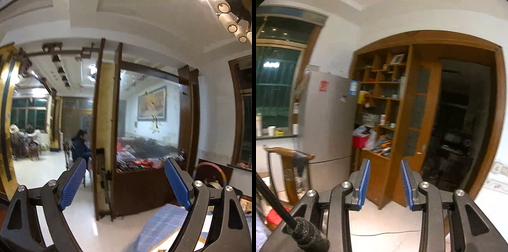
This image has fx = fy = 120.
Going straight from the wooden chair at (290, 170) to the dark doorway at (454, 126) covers 199.6 cm.
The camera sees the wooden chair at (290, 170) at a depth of 63.4 cm.
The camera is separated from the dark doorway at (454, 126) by 153.8 cm.
